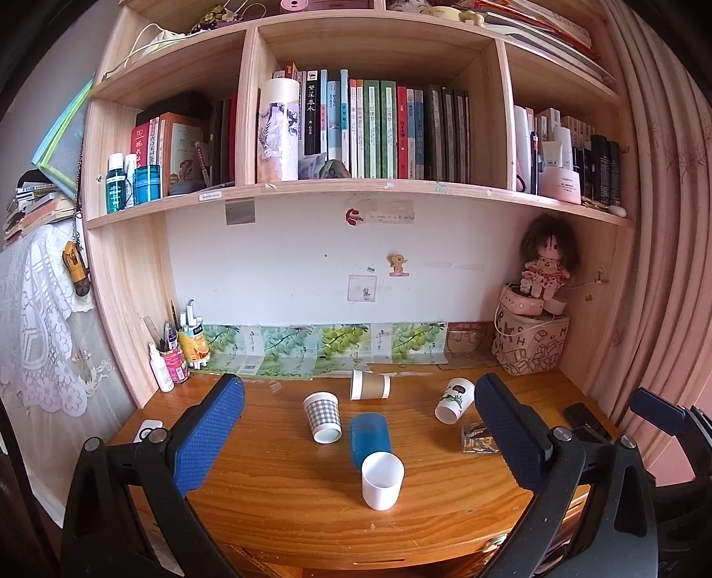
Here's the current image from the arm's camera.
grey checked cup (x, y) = (322,417)
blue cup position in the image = (369,438)
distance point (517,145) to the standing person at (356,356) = Standing person not visible
